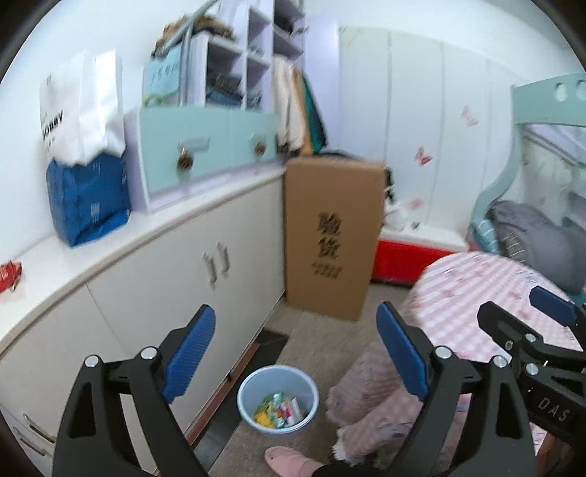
The image puts the surface at (371,132) at a depth of 54.1 inches.
The image puts the surface at (389,77) at a depth of 44.9 inches.
The distance between the lens and the surface at (227,124) is 28.0 inches.
Judging by eye, the surface at (361,323) is 47.0 inches from the camera.
Comparing the surface at (467,153) and the surface at (192,407), the smaller distance from the camera belongs to the surface at (192,407).
